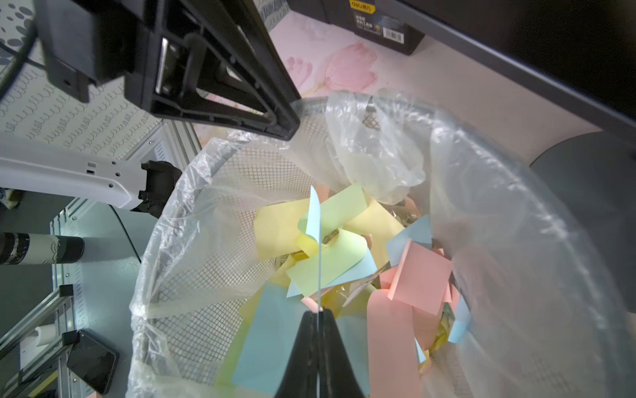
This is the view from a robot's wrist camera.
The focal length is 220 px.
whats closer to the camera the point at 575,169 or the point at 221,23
The point at 221,23.
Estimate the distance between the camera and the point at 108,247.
Approximately 607 millimetres.
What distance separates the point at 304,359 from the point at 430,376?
Approximately 176 millimetres.
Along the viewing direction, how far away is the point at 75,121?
Approximately 545 millimetres.
